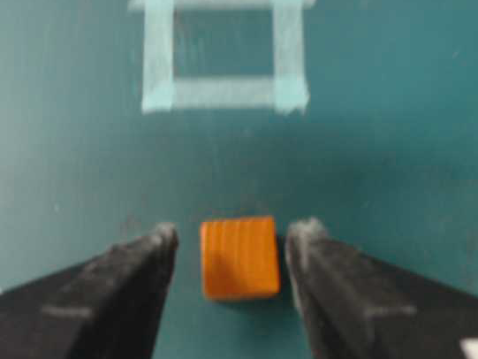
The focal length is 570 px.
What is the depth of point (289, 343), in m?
0.202
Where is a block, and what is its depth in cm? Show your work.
Pixel: (239, 257)
Opposite edges: (236, 218), (243, 299)
Size in the image = √((243 - 236)² + (299 - 218)²) = 81 px
Physical size ≈ 2.6 cm
Depth = focal length · physical size / size in the image = 570 · 2.6 / 81 = 18.3 cm
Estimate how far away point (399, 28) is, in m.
0.234
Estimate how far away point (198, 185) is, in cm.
21.6
